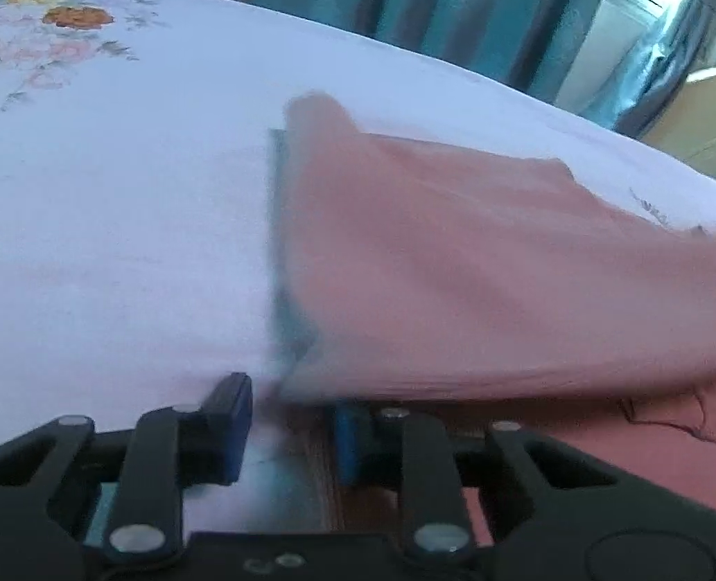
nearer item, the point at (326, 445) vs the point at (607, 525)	point at (607, 525)
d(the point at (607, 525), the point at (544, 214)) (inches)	9.8
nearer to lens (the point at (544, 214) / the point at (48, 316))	point at (48, 316)
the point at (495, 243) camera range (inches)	9.3
